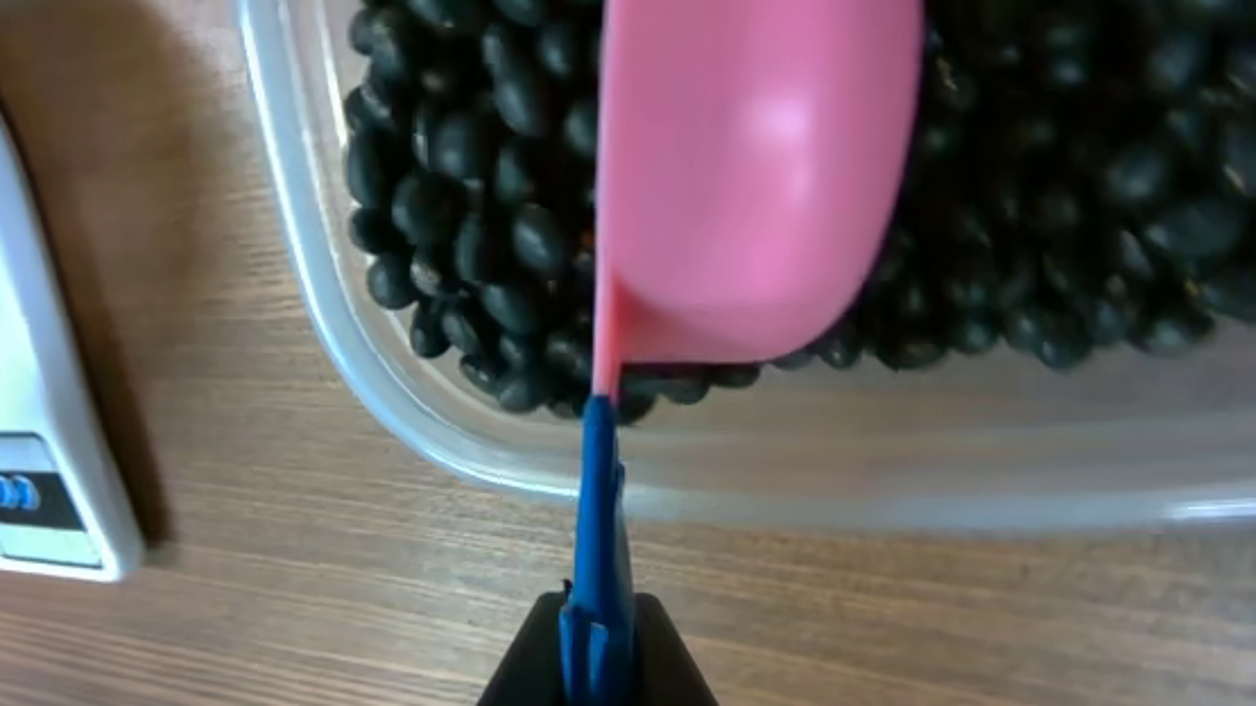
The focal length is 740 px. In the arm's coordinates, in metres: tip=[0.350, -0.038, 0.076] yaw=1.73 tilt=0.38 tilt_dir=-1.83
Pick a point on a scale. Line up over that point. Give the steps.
Scale: at (7, 501)
Where the gripper would land: (730, 414)
Gap right in the picture ≈ -0.263 m
Gap up in the picture ≈ -0.065 m
Picture right, in the arm's axes = (cos(yaw), sin(yaw)) = (cos(1.73), sin(1.73)) = (-0.159, 0.987)
Picture up, in the arm's axes = (-sin(yaw), cos(yaw)) = (-0.987, -0.159)
Move = gap right · picture right + gap up · picture up = -0.263 · (-0.159, 0.987) + (-0.065) · (-0.987, -0.159) = (0.106, -0.249) m
New position = tip + move = (0.350, -0.038) + (0.106, -0.249) = (0.456, -0.287) m
Length of the move = √(0.106² + (-0.249)²) = 0.271 m
Lined up before the move (within 0.02 m)? 0.271 ≥ 0.02, so no
